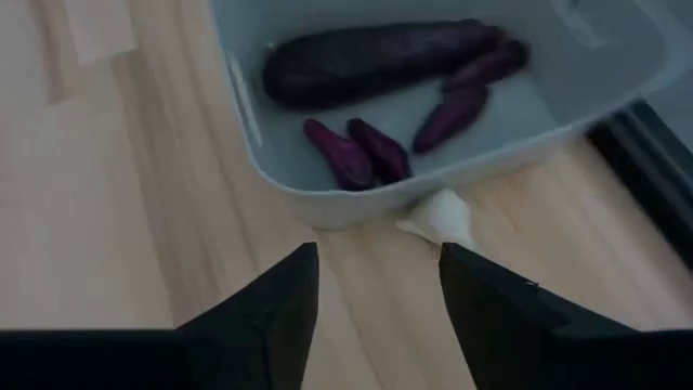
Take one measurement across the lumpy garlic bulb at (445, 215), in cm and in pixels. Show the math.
Actual size ≈ 3.1 cm
Edge pixels: (434, 243), (455, 192)
Size in the image = √((455 - 434)² + (243 - 192)²) = 55 px
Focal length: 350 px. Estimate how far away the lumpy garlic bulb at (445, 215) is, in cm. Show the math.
Depth = focal length · actual size / size in the image = 350 · 3.1 / 55 = 19.7 cm
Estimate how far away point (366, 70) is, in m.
0.206
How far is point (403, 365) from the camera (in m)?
0.182
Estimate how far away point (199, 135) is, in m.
0.228
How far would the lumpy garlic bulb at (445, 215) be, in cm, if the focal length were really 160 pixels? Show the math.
Depth = focal length · actual size / size in the image = 160 · 3.1 / 55 = 9.0 cm
